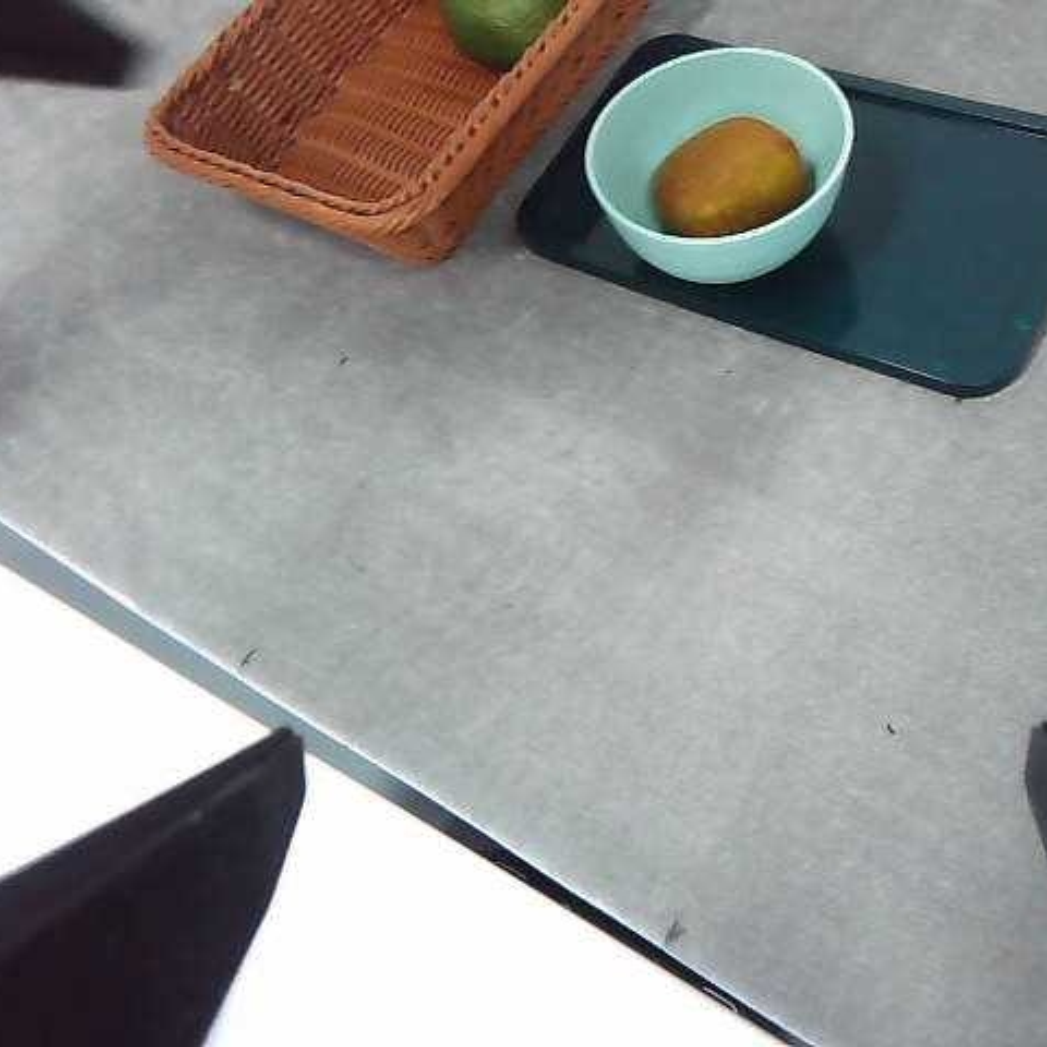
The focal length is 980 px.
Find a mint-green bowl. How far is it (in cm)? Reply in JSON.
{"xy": [692, 99], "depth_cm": 48.2}
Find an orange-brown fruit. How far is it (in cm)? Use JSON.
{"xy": [731, 175], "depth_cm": 44.6}
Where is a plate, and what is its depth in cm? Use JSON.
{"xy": [965, 243], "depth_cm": 46.2}
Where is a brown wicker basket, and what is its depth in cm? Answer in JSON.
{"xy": [367, 110], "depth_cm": 57.0}
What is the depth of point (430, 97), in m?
0.565
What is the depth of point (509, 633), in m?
0.415
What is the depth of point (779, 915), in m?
0.348
